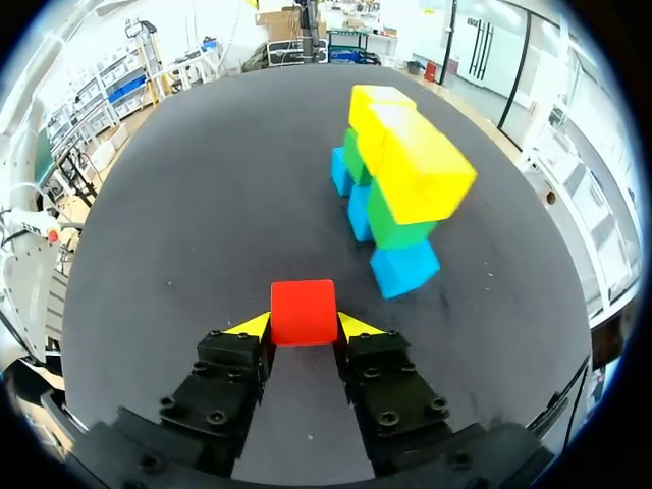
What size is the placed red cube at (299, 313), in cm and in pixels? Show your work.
Actual span ~ 3.1 cm
Edges: (271, 315), (337, 311)
Apparent span = sqrt((337 - 271)**2 + (315 - 311)**2) = 66 px
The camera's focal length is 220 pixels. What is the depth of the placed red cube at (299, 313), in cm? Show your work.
Distance from the camera = focal length * actual span / apparent span = 220 * 3.1 / 66 = 10.3 cm
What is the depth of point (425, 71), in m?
2.654
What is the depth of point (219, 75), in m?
2.541
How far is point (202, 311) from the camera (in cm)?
12.3
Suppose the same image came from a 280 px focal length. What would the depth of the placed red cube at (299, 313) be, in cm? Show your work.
Distance from the camera = focal length * actual span / apparent span = 280 * 3.1 / 66 = 13.2 cm
